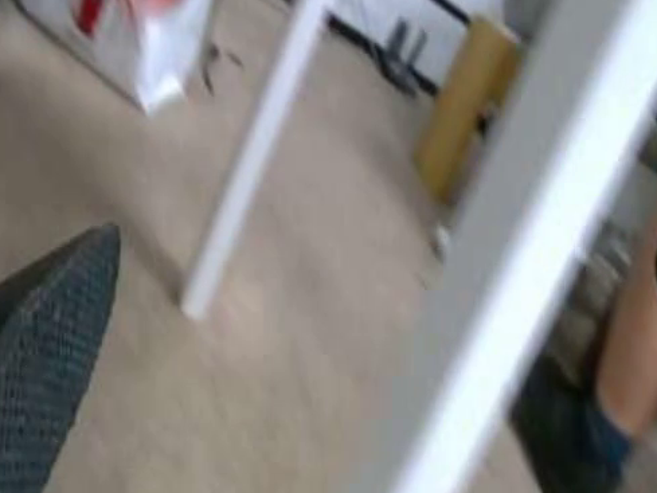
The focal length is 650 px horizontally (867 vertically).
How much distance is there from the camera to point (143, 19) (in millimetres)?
1166

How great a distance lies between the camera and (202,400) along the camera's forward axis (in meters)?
0.74

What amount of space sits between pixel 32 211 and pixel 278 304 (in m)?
0.36

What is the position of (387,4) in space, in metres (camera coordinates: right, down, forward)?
(0.280, -0.844, 3.021)

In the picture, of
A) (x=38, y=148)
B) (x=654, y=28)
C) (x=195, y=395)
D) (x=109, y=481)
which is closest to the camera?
(x=654, y=28)

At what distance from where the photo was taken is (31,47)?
3.756 feet

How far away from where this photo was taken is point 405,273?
4.513 feet

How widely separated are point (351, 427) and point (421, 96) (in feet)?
7.66

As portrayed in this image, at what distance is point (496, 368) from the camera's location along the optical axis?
0.829 ft

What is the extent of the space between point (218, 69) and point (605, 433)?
1.10 m

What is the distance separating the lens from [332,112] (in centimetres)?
197.5

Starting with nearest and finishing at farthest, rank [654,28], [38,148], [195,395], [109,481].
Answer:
1. [654,28]
2. [109,481]
3. [195,395]
4. [38,148]

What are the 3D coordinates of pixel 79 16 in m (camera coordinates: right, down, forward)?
(-0.455, -0.317, 1.193)

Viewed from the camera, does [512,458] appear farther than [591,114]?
Yes

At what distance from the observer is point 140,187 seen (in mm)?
1021

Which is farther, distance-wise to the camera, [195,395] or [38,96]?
[38,96]

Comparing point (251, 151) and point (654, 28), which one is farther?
point (251, 151)

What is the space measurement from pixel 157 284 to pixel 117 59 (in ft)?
1.59

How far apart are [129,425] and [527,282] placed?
20.04 inches

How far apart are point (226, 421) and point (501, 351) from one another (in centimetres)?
53.2

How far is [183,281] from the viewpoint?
896 millimetres

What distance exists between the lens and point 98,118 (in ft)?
3.64

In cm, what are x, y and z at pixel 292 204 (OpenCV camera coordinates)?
(-6.9, -6.2, 130.5)
